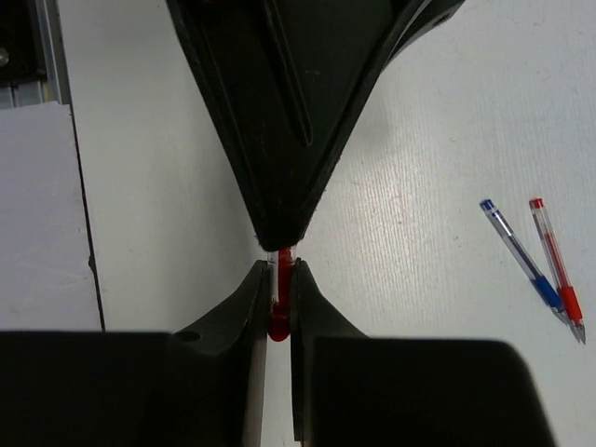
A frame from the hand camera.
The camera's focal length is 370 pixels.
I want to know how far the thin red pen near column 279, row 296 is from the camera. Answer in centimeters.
13.0 centimeters

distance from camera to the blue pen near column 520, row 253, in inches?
13.0 inches

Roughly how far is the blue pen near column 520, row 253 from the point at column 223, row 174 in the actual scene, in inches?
11.1 inches

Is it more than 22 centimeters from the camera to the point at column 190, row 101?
Yes

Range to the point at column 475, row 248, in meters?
0.333 meters

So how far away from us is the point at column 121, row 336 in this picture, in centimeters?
3.4 centimeters

